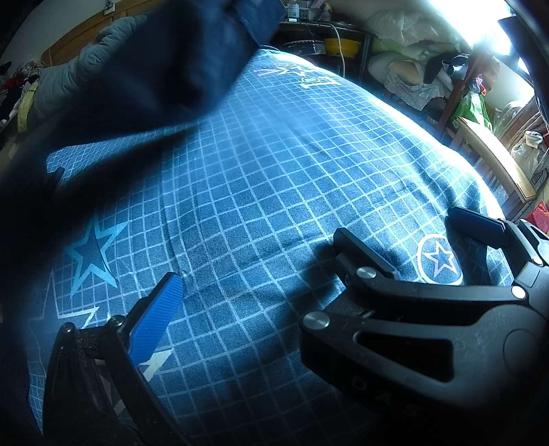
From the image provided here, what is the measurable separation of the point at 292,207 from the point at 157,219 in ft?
0.623

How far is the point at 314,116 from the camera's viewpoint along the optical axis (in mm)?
366

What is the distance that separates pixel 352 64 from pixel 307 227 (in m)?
1.523

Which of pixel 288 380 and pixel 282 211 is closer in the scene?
pixel 288 380

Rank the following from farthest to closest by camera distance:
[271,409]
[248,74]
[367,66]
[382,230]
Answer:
1. [367,66]
2. [248,74]
3. [382,230]
4. [271,409]

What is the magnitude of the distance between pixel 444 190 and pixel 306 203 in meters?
0.231

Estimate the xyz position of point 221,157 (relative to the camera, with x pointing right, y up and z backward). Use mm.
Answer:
(-78, 113, -330)

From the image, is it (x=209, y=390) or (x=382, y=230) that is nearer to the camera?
(x=209, y=390)

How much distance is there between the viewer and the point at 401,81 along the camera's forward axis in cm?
82.0

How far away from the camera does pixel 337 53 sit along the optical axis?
103.9cm

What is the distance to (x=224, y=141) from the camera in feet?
1.156

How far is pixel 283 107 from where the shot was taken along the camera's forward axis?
39.2cm

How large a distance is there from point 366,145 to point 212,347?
1.200 ft

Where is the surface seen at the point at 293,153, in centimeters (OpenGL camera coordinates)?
(3.8, 11.6, -31.9)

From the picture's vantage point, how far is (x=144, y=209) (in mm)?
287

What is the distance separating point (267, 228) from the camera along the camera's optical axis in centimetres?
25.3

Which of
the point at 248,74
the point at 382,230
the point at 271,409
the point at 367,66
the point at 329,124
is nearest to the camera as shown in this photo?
the point at 271,409

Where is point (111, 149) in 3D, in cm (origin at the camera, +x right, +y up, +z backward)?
(-40.1, 19.6, -40.2)

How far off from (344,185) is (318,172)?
0.043 metres

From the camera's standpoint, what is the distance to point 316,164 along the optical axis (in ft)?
0.993

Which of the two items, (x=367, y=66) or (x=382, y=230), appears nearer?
(x=382, y=230)

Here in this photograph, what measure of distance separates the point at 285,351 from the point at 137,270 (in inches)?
8.08

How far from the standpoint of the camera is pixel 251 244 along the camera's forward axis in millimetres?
242
